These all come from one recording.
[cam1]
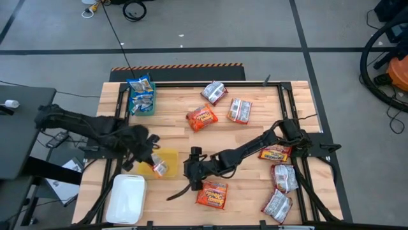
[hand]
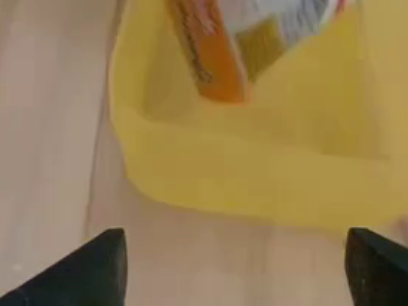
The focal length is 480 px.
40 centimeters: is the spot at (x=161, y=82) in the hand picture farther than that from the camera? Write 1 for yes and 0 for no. 0
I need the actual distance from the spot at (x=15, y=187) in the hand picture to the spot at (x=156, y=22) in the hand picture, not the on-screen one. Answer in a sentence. My estimate is 10.5 centimeters.
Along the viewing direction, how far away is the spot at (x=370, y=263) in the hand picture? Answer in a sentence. The depth is 9.3 centimeters.
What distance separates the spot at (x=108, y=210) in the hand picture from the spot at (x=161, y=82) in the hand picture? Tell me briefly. About 6.7 centimeters.
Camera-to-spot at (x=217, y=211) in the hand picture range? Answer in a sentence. The camera is 19.6 centimeters from the spot at (x=217, y=211) in the hand picture.
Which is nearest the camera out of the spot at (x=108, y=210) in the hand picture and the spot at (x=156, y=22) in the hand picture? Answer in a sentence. It looks like the spot at (x=108, y=210) in the hand picture is nearer.
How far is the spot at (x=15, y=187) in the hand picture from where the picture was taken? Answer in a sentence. It's 18.5 centimeters away.
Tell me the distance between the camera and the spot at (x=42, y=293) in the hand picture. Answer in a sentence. Its depth is about 7.2 centimeters.
